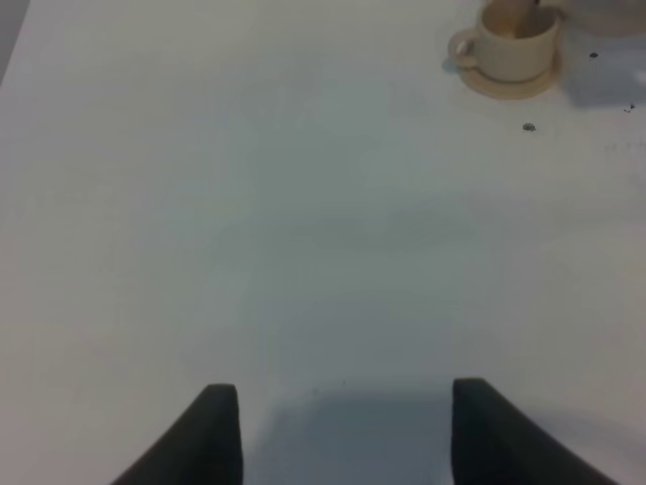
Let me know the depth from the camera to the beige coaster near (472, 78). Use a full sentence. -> The distance from the camera to the beige coaster near (472, 78) is 423 millimetres.
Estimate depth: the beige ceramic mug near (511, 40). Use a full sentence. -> From the viewpoint of this photo, the beige ceramic mug near (511, 40) is 384 millimetres away.
